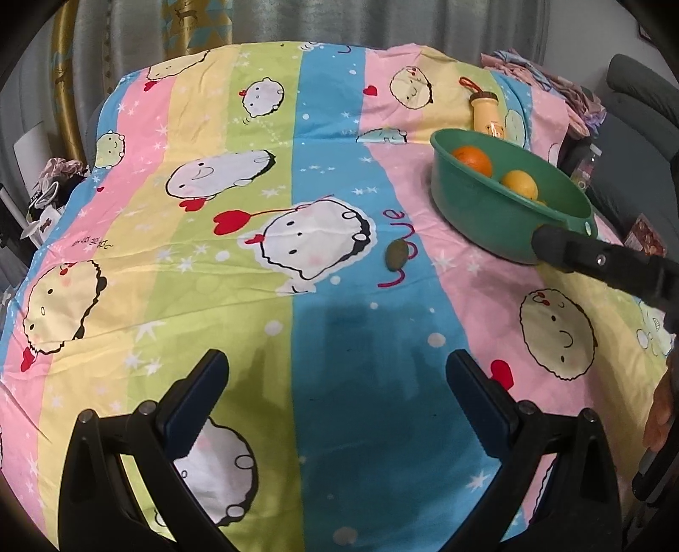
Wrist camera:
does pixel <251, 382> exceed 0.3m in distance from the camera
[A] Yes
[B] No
B
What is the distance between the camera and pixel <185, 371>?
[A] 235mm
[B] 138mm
B
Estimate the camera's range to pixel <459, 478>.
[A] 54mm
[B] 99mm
B
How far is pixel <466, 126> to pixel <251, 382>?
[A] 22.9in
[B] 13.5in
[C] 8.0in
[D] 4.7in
A
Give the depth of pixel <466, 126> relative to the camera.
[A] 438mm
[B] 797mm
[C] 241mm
A
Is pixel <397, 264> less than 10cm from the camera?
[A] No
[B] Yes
A
